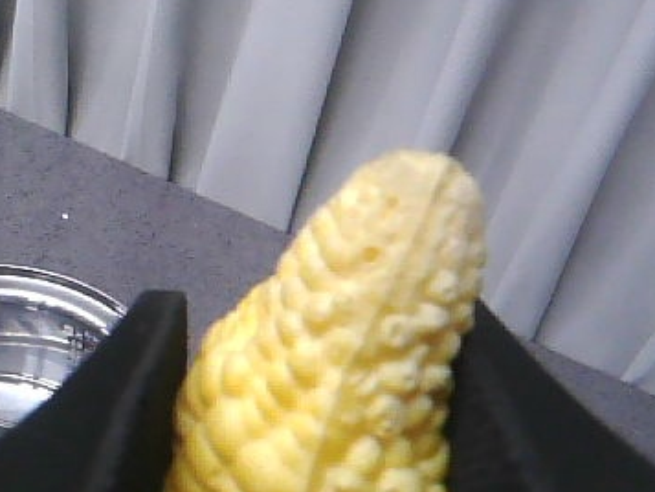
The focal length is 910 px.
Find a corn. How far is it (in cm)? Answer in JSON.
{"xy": [305, 489], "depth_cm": 9.4}
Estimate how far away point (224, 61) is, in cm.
83.8
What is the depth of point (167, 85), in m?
0.851
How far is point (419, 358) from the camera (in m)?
0.100
